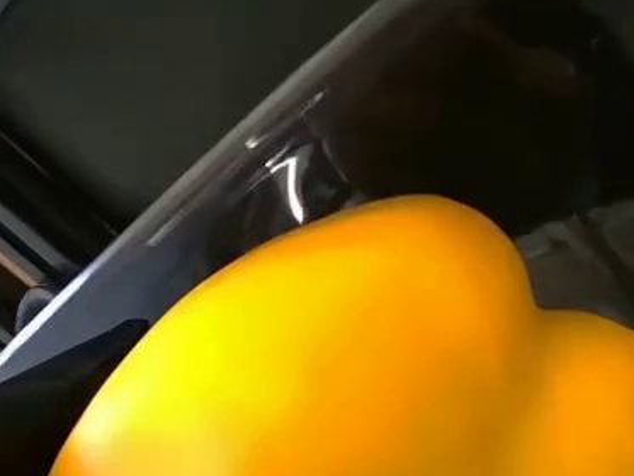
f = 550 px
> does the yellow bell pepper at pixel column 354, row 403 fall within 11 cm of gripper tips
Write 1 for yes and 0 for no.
1
